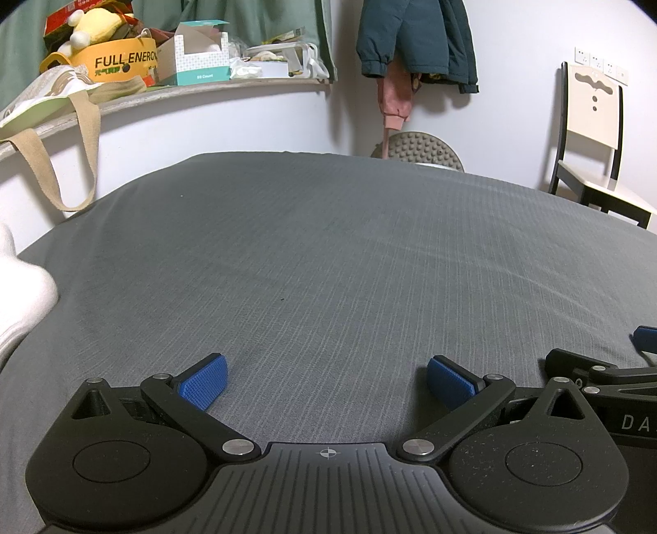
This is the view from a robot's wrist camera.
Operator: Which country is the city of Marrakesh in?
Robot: Morocco
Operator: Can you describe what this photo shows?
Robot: A black gripper with blue pads is in front of a large grey fabric-covered surface, with a cluttered ledge, hanging clothes and chairs along white walls behind it.
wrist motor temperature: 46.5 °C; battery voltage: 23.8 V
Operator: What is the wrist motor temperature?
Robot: 46.5 °C
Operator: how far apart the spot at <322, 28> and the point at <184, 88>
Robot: 47.5 cm
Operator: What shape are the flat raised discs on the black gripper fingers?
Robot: They are round.
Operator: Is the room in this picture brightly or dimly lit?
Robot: Brightly lit
